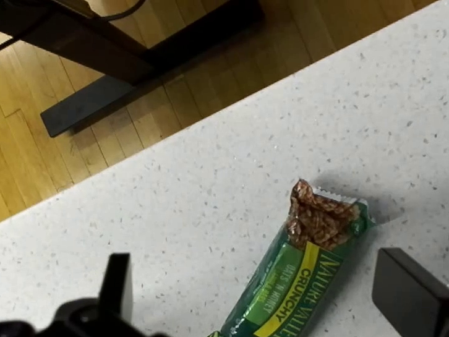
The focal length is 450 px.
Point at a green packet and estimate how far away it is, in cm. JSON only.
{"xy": [267, 322], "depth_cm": 27.8}
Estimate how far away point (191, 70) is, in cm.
127.9
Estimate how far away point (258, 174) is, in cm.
29.9
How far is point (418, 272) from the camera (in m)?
0.14
